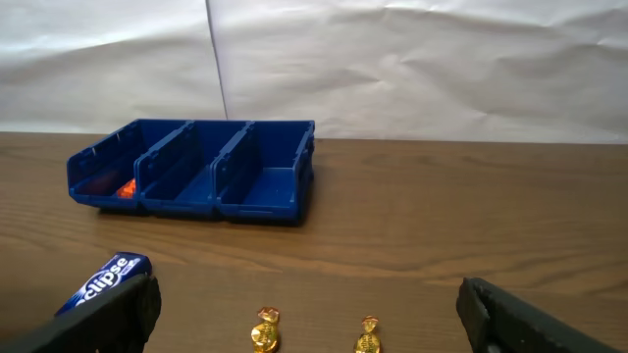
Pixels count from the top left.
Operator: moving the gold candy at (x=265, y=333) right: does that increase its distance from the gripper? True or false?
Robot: False
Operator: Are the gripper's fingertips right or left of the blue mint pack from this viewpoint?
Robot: right
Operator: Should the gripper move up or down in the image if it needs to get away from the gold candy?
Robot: up
